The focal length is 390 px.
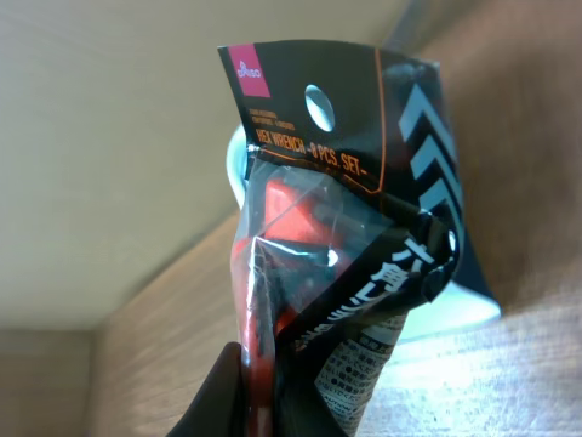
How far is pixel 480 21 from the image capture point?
21.5cm

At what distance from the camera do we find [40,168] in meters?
0.305

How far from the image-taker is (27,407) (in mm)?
688

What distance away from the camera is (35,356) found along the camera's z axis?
725 mm

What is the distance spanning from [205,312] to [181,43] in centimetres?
27.1

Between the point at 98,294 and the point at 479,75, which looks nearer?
the point at 479,75

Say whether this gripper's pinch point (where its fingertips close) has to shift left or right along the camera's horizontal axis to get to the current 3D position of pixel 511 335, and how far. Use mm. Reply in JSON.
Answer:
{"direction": "right", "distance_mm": 102}

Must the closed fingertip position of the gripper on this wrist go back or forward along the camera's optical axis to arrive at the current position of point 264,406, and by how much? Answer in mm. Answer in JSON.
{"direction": "back", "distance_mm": 17}

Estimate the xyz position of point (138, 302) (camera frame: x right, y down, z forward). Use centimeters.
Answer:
(-23.4, 12.9, 58.6)

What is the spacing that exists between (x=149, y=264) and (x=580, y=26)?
0.476m

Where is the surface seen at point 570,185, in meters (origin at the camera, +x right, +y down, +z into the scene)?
(0.114, -0.014, 0.169)

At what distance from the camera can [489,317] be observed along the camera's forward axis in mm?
181

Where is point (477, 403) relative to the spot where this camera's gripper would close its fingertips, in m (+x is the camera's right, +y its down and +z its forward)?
(0.091, 0.048, 0.087)

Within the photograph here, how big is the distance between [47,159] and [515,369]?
0.333m

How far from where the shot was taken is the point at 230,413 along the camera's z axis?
63 mm

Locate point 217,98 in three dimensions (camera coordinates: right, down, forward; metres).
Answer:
(-0.050, -0.081, 0.265)

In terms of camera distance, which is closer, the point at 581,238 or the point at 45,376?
the point at 581,238

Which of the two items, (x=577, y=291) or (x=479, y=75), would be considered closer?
(x=577, y=291)

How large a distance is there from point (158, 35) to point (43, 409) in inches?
30.62

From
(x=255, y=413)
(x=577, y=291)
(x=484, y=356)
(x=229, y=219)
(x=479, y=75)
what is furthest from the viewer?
(x=229, y=219)

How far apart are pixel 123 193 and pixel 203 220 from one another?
0.092m

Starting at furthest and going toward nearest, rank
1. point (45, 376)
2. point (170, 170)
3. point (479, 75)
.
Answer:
point (45, 376), point (170, 170), point (479, 75)

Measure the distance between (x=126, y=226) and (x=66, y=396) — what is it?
53.5 centimetres

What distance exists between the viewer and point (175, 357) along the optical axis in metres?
0.446

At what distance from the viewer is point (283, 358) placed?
8.2 cm

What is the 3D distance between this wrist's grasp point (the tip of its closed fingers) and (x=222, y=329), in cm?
29.1

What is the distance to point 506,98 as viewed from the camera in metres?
0.196
